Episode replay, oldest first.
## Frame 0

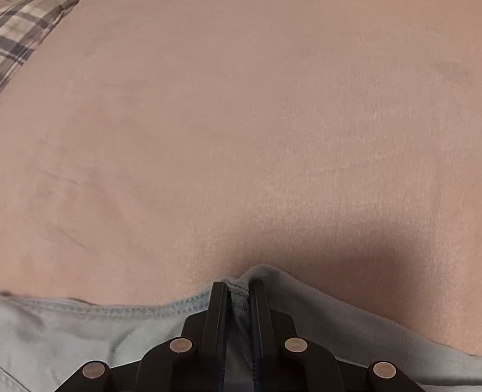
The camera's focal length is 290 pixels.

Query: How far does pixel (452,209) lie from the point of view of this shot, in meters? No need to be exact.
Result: I'd say 0.10 m.
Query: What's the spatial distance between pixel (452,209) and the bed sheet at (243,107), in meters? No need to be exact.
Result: ~0.12 m
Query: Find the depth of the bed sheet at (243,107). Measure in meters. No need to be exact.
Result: The depth is 0.16 m.
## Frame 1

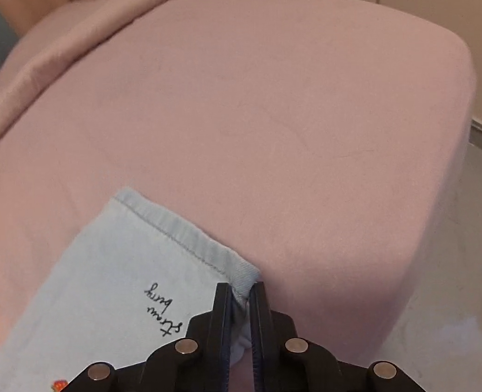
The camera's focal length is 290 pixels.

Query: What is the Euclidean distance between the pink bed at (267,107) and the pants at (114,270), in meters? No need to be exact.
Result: Best guess: 0.17 m.
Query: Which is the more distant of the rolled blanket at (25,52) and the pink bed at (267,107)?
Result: The rolled blanket sits farther back.
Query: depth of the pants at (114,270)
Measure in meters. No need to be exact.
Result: Looks like 0.19 m.
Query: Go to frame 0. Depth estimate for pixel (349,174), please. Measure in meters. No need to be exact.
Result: I'd estimate 0.13 m.
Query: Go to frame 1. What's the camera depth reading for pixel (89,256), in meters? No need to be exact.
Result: I'd say 0.20 m.
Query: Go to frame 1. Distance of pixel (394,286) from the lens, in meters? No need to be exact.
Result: Its depth is about 0.13 m.
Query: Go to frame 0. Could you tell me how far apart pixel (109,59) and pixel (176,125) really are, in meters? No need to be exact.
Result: My estimate is 0.16 m.
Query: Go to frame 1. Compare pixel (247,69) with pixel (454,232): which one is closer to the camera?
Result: pixel (247,69)
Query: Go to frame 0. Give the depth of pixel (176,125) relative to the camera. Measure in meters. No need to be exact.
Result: Depth: 0.17 m.
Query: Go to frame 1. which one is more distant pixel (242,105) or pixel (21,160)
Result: I'd go with pixel (21,160).
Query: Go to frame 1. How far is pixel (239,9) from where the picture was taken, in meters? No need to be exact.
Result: Depth: 0.39 m.
